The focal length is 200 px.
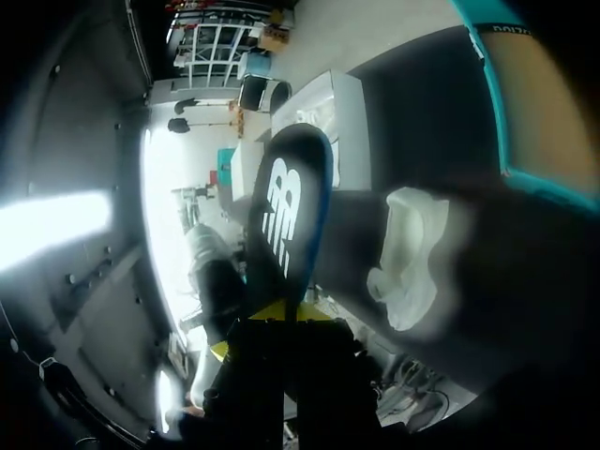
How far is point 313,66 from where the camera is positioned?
1643 millimetres

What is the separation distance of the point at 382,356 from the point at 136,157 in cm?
524.8

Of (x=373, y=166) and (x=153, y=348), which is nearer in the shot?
(x=373, y=166)

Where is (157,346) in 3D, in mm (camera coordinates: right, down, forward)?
(-3715, 3267, 3665)

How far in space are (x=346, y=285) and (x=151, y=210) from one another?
4.505 m

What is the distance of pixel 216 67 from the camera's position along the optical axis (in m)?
3.254

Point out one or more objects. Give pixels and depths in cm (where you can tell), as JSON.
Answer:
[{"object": "insole", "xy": [286, 206]}, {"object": "shoe", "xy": [407, 259], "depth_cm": 26.2}]

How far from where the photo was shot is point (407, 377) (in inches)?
30.19

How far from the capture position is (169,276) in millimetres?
3864

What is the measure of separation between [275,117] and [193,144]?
4055mm

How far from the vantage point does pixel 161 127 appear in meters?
3.397

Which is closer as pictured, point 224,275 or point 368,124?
point 224,275

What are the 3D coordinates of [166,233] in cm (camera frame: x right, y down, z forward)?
(-283.6, 17.7, 375.4)

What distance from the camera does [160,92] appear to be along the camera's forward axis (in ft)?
10.359

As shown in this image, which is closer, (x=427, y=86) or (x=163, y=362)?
(x=427, y=86)

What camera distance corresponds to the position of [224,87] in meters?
3.696

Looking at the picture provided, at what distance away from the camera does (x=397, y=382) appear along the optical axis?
80.1 centimetres

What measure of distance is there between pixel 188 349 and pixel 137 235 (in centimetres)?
354.6
